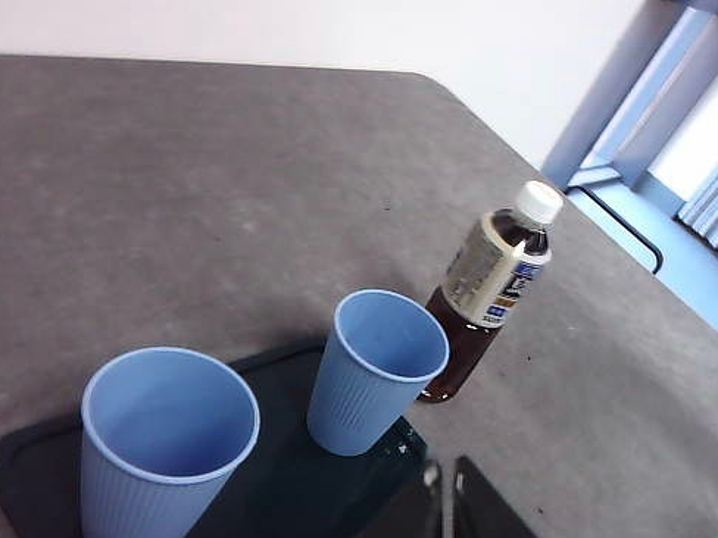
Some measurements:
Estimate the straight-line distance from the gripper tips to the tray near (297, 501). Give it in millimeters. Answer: Approximately 363 mm
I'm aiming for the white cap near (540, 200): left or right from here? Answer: Right
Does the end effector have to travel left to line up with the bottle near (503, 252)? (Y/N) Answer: N
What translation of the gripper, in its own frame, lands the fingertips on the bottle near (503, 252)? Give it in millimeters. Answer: 40 mm to the right, 56 mm down, 377 mm forward
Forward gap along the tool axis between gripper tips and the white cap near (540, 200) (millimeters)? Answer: Approximately 387 mm
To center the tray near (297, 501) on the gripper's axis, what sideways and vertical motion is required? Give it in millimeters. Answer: 104 mm to the left, 206 mm down
